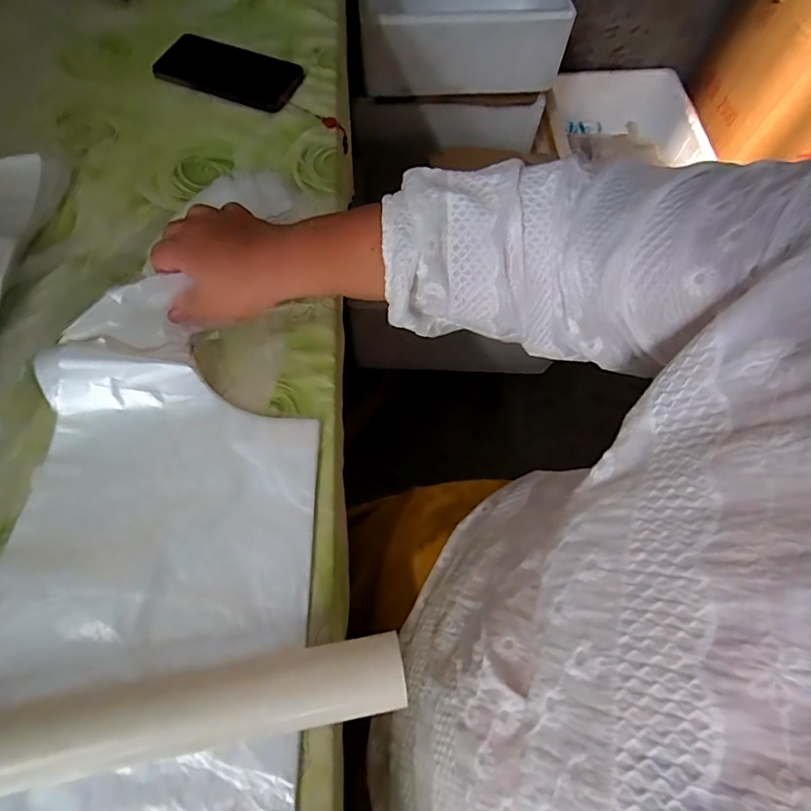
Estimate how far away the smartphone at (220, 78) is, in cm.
57.1
